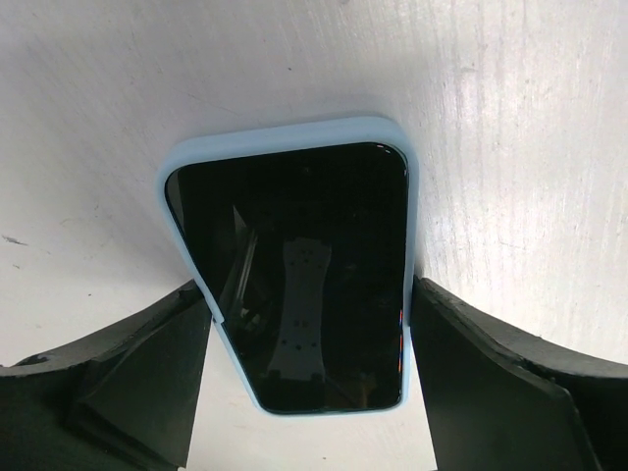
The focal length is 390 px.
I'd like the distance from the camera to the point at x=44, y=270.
approx. 14.4 centimetres
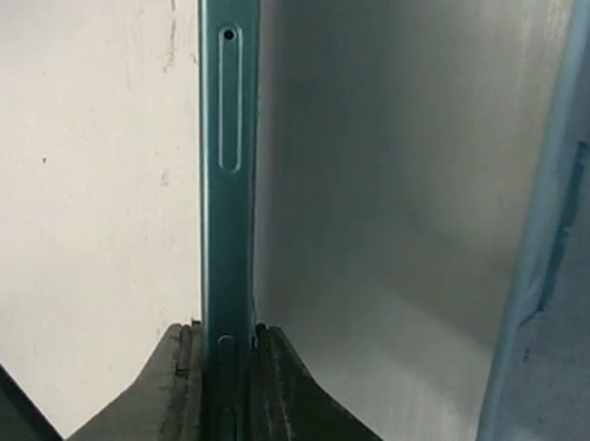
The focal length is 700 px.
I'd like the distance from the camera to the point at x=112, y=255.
approx. 24.0 centimetres
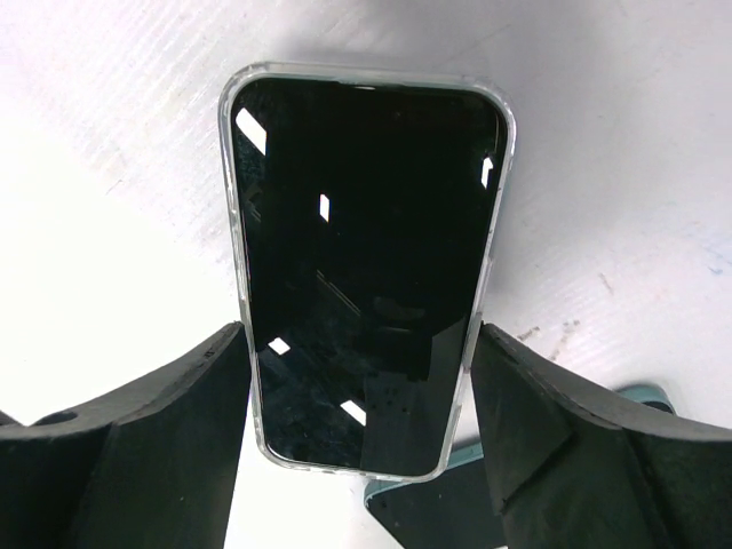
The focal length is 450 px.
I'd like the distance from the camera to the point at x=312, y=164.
approx. 11.4 centimetres
